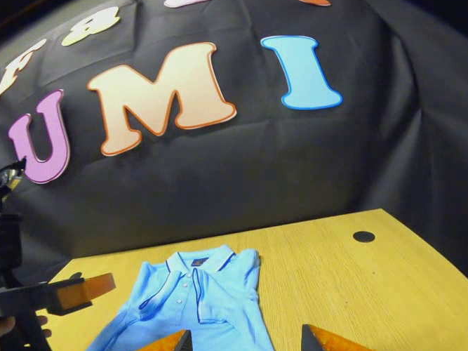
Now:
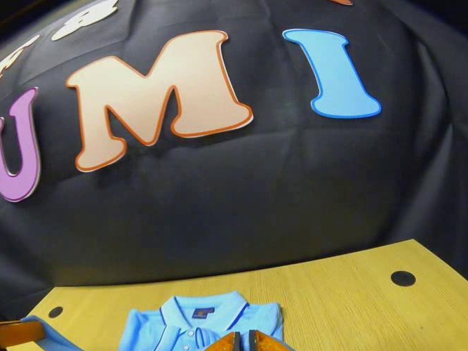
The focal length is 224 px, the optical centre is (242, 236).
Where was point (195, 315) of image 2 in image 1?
[193, 264]
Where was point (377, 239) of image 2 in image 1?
[347, 207]
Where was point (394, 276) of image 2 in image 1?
[356, 234]
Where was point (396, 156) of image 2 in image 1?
[360, 138]
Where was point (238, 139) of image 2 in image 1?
[226, 129]
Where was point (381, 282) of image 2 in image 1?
[344, 239]
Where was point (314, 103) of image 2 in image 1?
[284, 99]
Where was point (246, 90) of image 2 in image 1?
[231, 91]
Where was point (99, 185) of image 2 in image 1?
[119, 166]
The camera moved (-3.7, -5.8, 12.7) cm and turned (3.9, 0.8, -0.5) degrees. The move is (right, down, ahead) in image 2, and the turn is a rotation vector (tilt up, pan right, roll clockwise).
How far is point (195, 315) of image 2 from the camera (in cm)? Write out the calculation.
Same point in image 1: (193, 264)
Lens distortion: too large to triangulate
Estimated depth ~ 38.6 cm
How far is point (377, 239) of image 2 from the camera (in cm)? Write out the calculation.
Same point in image 1: (347, 207)
Lens distortion: too large to triangulate
Estimated depth ~ 50.1 cm
